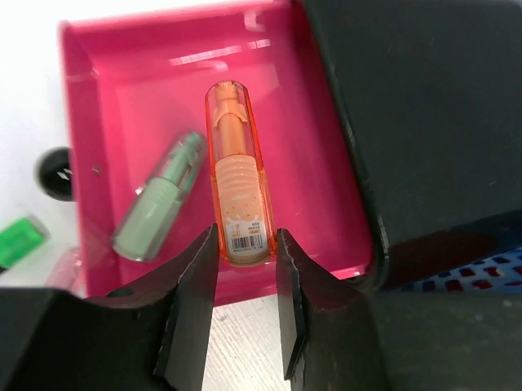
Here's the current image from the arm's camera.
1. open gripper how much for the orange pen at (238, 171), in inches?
1.0
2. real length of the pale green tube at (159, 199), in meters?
0.083
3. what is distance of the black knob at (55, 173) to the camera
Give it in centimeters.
16.4
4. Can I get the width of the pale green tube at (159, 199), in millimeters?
25
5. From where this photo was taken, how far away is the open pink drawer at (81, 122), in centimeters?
16.7
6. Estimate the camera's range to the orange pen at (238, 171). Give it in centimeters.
13.9
